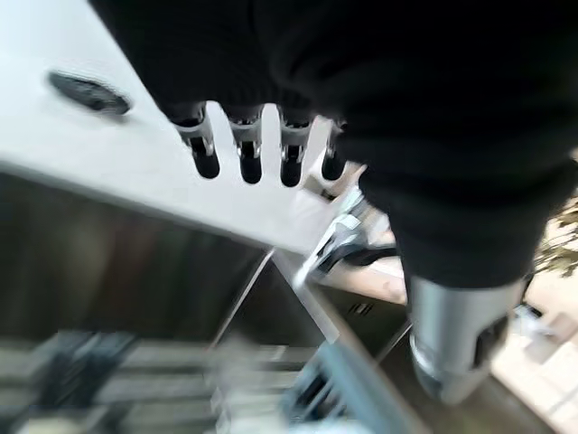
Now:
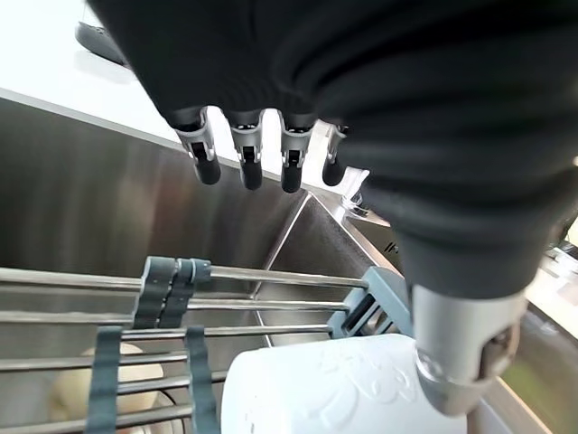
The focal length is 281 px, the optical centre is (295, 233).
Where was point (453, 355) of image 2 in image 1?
on the gripper
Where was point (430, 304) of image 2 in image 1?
on the gripper
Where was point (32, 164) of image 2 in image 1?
out of view
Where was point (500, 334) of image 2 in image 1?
on the gripper
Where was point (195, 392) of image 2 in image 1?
out of view
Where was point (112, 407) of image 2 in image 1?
out of view
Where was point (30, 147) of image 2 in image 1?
out of view
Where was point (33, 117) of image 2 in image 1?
out of view
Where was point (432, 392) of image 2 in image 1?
on the gripper
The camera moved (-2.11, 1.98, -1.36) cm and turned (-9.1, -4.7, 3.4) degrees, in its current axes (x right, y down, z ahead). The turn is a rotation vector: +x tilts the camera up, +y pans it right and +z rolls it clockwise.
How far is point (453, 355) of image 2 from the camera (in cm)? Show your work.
Match in image 1: it moves with the camera, so can't triangulate
Depth ≈ 6.4 cm
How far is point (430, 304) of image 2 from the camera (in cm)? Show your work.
Match in image 1: it moves with the camera, so can't triangulate
Depth ≈ 6.2 cm
